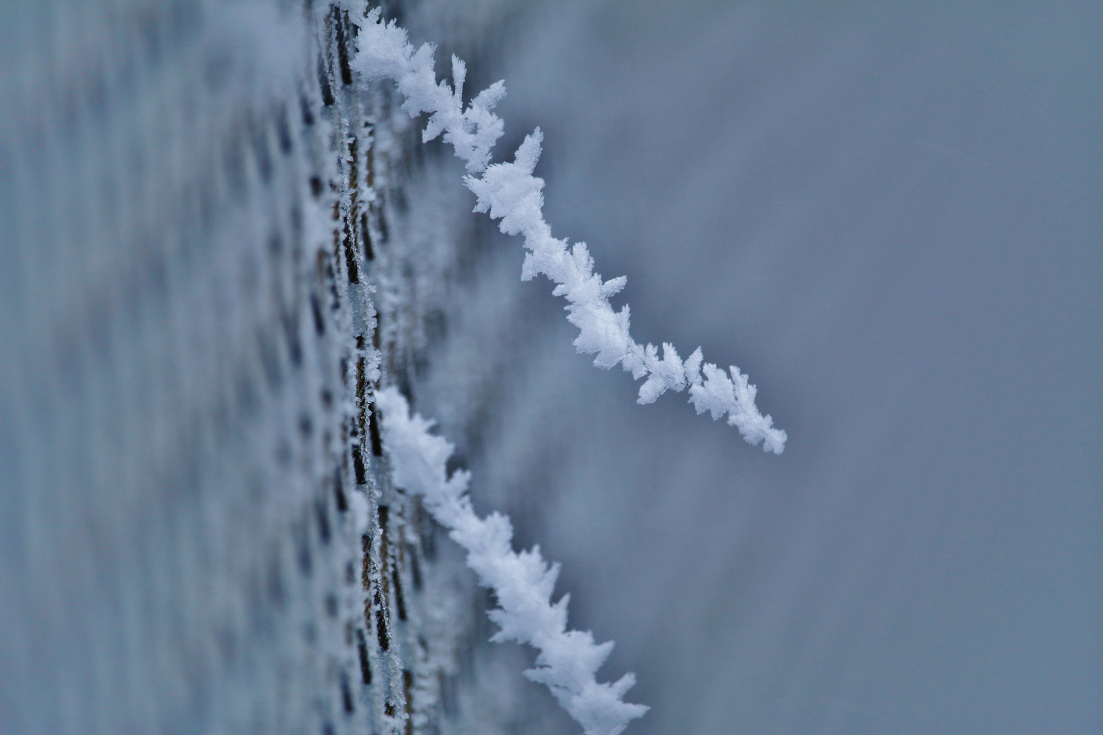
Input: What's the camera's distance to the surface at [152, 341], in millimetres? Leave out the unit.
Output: 98
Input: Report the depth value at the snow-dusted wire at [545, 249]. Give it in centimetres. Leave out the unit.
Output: 9.7
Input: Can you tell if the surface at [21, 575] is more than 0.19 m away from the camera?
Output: nope
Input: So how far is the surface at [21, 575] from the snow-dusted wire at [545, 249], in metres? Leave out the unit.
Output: 0.073
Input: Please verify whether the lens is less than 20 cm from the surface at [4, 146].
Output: yep
